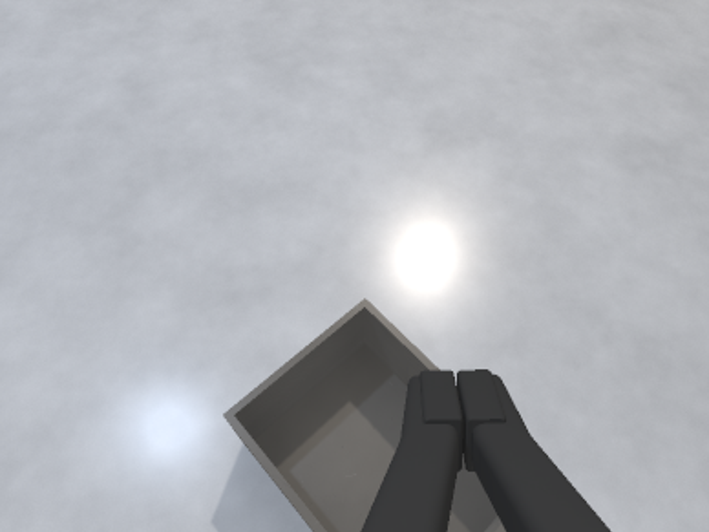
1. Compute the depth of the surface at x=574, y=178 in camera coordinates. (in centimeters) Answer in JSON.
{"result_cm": 50.5}
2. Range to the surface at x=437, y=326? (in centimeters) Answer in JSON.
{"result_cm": 42.6}
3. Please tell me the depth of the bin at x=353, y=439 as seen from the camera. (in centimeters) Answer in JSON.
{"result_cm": 38.0}
